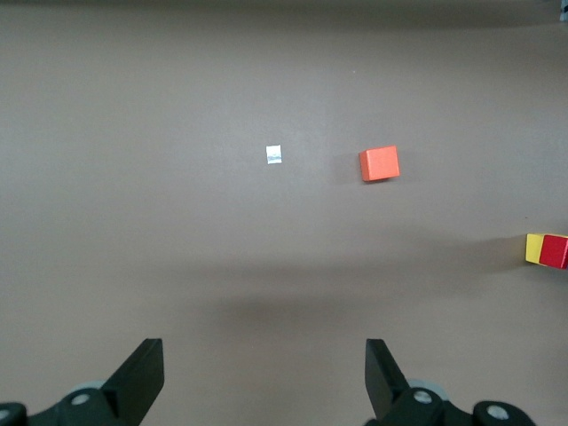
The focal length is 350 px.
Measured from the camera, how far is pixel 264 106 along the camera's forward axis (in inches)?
22.93

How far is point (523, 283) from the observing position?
2.035 ft

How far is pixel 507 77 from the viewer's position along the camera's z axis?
1.939 feet

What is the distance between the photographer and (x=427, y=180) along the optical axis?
0.601 meters

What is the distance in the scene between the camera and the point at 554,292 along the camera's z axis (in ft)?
2.045

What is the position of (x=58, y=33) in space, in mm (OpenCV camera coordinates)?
(-378, -304, 564)

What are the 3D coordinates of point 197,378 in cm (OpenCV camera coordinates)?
(-16.0, 29.1, 61.5)

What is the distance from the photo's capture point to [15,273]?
23.27 inches

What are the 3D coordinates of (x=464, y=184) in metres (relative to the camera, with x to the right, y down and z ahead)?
(0.314, -0.058, 0.603)

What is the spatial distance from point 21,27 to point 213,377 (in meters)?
0.675

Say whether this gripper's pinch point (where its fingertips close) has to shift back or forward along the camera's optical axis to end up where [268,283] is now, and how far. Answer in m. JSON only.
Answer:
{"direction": "forward", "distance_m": 0.441}

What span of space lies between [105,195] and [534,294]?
78.5cm

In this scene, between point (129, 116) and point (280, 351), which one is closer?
point (129, 116)

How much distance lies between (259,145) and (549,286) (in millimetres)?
583

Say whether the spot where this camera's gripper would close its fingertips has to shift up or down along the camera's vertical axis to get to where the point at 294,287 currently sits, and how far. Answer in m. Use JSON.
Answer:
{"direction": "down", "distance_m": 0.063}

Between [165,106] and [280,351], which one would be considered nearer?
[165,106]

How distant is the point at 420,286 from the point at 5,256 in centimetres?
72.7

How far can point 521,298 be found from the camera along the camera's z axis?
62.2 centimetres

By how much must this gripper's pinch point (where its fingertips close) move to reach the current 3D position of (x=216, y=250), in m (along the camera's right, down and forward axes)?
(-0.111, -0.003, 0.434)

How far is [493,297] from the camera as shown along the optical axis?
0.621m

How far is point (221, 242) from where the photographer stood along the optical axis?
598 millimetres

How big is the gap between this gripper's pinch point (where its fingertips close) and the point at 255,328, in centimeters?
47.0

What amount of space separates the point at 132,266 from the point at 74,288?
0.358 ft

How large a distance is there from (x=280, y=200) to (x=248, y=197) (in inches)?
2.17
